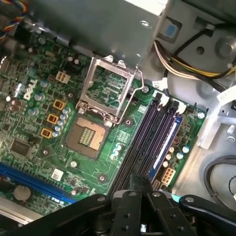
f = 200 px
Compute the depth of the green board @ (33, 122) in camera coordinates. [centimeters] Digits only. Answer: 23.6
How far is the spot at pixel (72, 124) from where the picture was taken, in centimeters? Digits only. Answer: 23.1
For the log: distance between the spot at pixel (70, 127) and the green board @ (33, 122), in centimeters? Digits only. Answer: 4.4
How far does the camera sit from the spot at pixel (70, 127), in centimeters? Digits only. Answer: 23.3
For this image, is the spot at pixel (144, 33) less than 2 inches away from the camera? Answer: No
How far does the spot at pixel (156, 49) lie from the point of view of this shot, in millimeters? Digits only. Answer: 212
